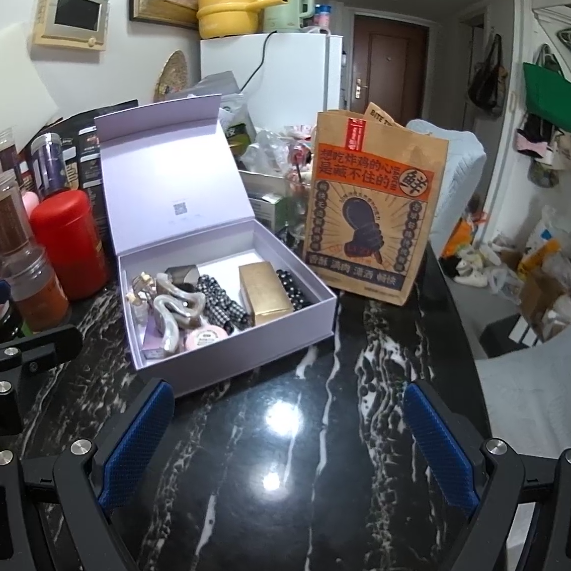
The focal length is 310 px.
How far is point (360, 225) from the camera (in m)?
0.371
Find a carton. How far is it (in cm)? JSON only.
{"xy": [265, 287], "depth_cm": 37.3}
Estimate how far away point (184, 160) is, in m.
0.458
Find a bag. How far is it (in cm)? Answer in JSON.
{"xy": [371, 212], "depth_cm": 35.7}
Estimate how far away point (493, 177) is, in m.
1.555
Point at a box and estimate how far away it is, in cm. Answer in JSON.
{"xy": [245, 352], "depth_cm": 31.0}
